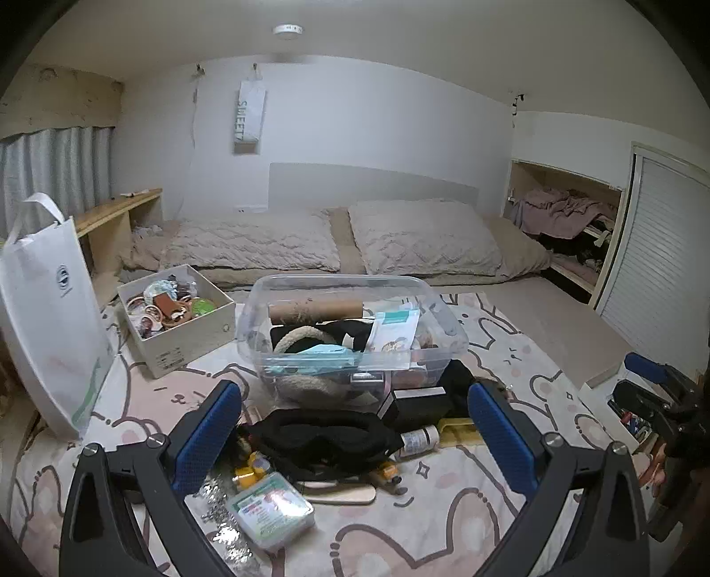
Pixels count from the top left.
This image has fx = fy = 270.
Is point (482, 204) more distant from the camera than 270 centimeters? no
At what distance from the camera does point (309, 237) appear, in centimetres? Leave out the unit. 102.7
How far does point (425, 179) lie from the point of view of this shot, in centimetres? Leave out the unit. 130.8
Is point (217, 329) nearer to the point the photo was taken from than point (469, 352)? yes
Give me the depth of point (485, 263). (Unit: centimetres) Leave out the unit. 110.6
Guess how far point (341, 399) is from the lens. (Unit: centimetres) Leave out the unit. 45.7
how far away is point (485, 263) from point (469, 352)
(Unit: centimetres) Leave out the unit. 56.5
